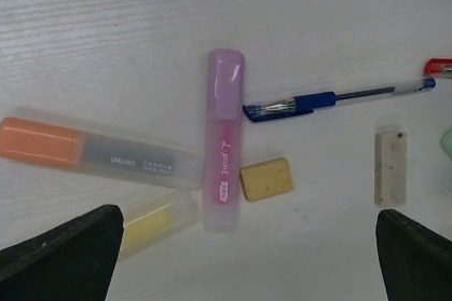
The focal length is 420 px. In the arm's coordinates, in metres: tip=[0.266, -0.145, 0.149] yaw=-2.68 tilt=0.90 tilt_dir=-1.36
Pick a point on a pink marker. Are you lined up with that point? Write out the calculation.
Pink marker: pixel (227, 63)
Going straight down, the gripper lands at: (193, 188)
Error right in the picture ≈ 0.020 m
Error up in the picture ≈ 0.082 m
Picture right, in the arm's axes = (cos(yaw), sin(yaw)) = (cos(-2.68), sin(-2.68)) = (-0.895, -0.445)
Picture up, in the arm's axes = (-sin(yaw), cos(yaw)) = (0.445, -0.895)
Move = error right · picture right + error up · picture up = 0.020 · (-0.895, -0.445) + 0.082 · (0.445, -0.895) = (0.019, -0.082) m
Goal = tip + move = (0.266, -0.145) + (0.019, -0.082) = (0.285, -0.227) m
Length of the move = √(0.019² + (-0.082)²) = 0.084 m
Lined up (within 0.02 m)? 0.084 ≥ 0.02, so no
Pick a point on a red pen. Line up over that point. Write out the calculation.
Red pen: pixel (440, 68)
Going straight down, the gripper lands at: (193, 188)
Error right in the picture ≈ 0.181 m
Error up in the picture ≈ 0.088 m
Picture right, in the arm's axes = (cos(yaw), sin(yaw)) = (cos(-2.68), sin(-2.68)) = (-0.895, -0.445)
Picture up, in the arm's axes = (-sin(yaw), cos(yaw)) = (0.445, -0.895)
Move = error right · picture right + error up · picture up = 0.181 · (-0.895, -0.445) + 0.088 · (0.445, -0.895) = (-0.123, -0.159) m
Goal = tip + move = (0.266, -0.145) + (-0.123, -0.159) = (0.143, -0.304) m
Length of the move = √((-0.123)² + (-0.159)²) = 0.201 m
Lined up already (within 0.02 m)? 0.201 ≥ 0.02, so no
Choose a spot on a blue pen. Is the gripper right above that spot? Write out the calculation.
Blue pen: pixel (299, 106)
Going straight down, the gripper lands at: (193, 188)
Error right in the picture ≈ 0.069 m
Error up in the picture ≈ 0.056 m
Picture right, in the arm's axes = (cos(yaw), sin(yaw)) = (cos(-2.68), sin(-2.68)) = (-0.895, -0.445)
Picture up, in the arm's axes = (-sin(yaw), cos(yaw)) = (0.445, -0.895)
Move = error right · picture right + error up · picture up = 0.069 · (-0.895, -0.445) + 0.056 · (0.445, -0.895) = (-0.037, -0.081) m
Goal = tip + move = (0.266, -0.145) + (-0.037, -0.081) = (0.229, -0.226) m
Length of the move = √((-0.037)² + (-0.081)²) = 0.089 m
Lined up (within 0.02 m)? 0.089 ≥ 0.02, so no
